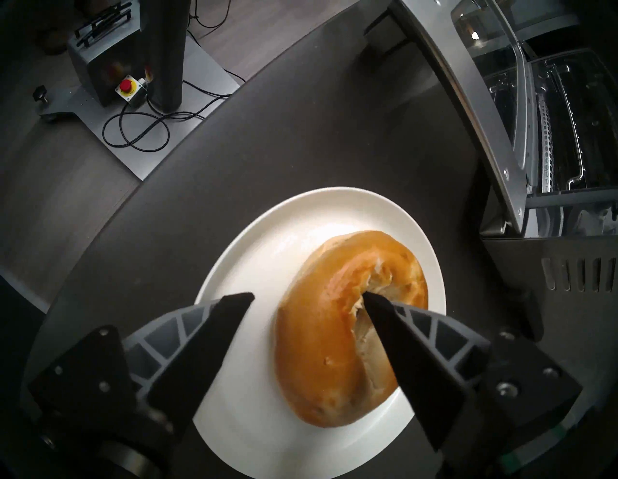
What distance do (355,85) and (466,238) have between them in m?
0.179

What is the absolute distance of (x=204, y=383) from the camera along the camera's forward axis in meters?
0.084

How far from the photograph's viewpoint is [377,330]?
10.3 cm

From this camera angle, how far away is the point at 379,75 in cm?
18.1

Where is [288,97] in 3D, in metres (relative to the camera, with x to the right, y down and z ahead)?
(-0.011, -0.086, 0.141)

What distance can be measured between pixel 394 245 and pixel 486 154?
89 mm

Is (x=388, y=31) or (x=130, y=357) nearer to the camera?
(x=130, y=357)

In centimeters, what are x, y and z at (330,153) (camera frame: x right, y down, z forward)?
(1.6, -5.3, 15.2)

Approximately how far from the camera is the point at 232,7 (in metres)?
0.981

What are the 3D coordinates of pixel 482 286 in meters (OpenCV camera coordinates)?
(0.195, 0.058, 0.235)

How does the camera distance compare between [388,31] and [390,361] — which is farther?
[388,31]

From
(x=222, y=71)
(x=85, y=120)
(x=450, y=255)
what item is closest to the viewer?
(x=450, y=255)

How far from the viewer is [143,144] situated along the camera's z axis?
73.5 cm

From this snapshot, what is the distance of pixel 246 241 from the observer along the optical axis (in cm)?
11.8

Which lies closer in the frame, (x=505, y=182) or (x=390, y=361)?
(x=390, y=361)

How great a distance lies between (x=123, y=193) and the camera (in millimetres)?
737

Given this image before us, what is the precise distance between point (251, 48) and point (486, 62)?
106.0 centimetres

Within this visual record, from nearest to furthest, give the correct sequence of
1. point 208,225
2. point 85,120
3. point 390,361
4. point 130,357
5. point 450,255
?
point 130,357 → point 390,361 → point 208,225 → point 450,255 → point 85,120

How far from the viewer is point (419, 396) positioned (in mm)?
75

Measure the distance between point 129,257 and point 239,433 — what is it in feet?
0.344

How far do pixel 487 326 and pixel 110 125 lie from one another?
42.98 inches

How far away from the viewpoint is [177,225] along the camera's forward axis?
109 mm

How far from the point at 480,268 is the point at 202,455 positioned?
29.1cm
